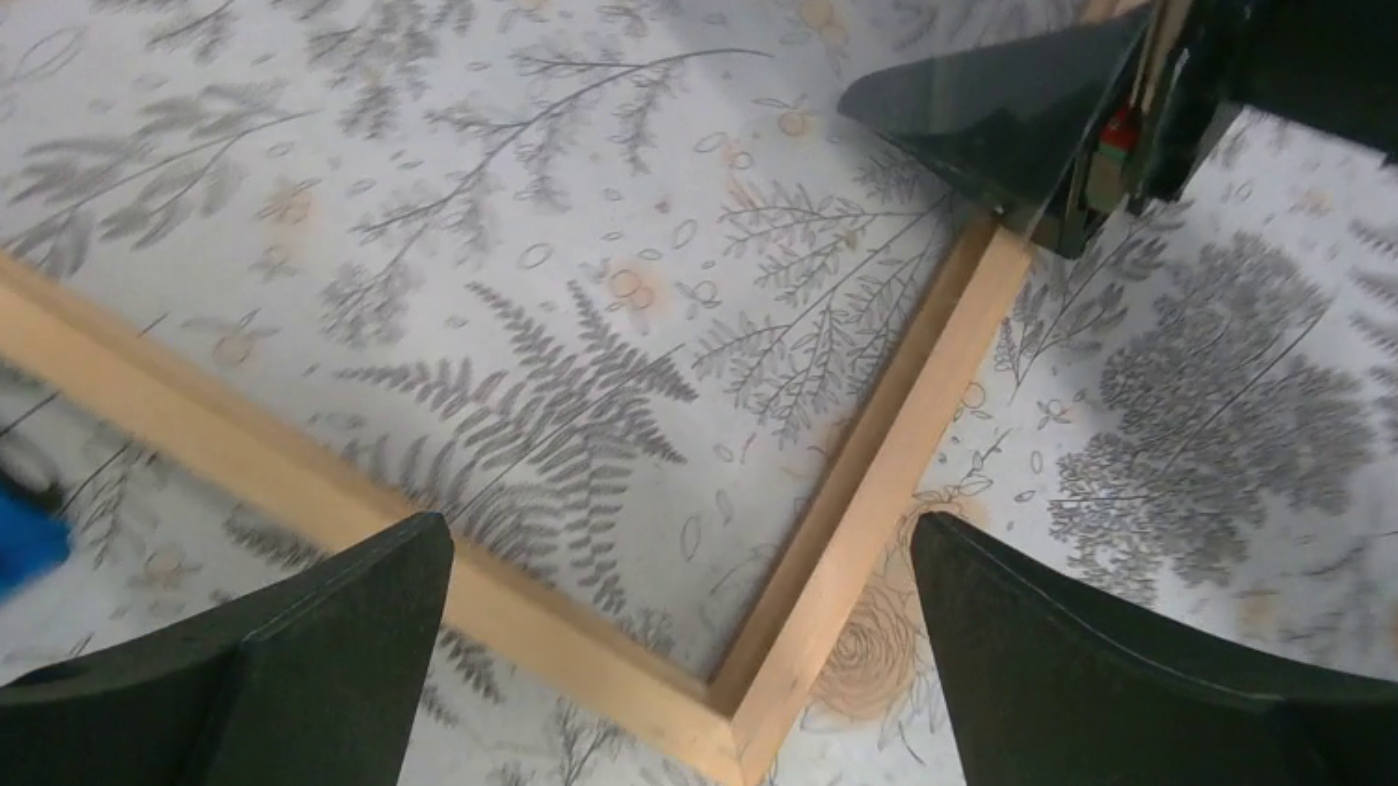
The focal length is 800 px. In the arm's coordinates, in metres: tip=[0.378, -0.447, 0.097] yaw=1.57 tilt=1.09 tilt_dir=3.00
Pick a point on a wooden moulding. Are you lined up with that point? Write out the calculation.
Wooden moulding: pixel (718, 723)
Spot straight below the gripper: (618, 540)
Error right in the image ≈ 0.023 m
Error up in the image ≈ -0.046 m
Image right, in the arm's axes = (cos(yaw), sin(yaw)) = (cos(1.57), sin(1.57)) = (0.001, 1.000)
Image up, in the arm's axes = (-sin(yaw), cos(yaw)) = (-1.000, 0.001)
Move = error right × image right + error up × image up = 0.023 × (0.001, 1.000) + (-0.046) × (-1.000, 0.001) = (0.046, 0.023) m
New position = tip + move = (0.378, -0.447) + (0.046, 0.023) = (0.424, -0.424) m
Length of the move = √(0.046² + 0.023²) = 0.051 m
Lined up (within 0.02 m)? 0.051 ≥ 0.02, so no
